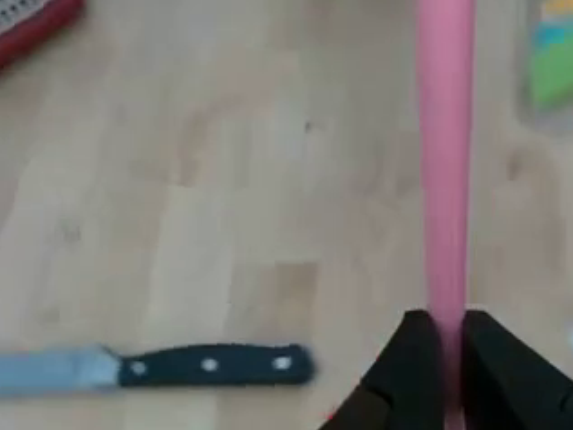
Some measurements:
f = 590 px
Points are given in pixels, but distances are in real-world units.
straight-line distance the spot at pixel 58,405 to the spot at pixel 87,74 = 22 centimetres
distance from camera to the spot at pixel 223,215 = 36 centimetres
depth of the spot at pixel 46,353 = 33 centimetres
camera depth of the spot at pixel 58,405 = 32 centimetres
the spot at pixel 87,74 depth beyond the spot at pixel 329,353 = 12 centimetres
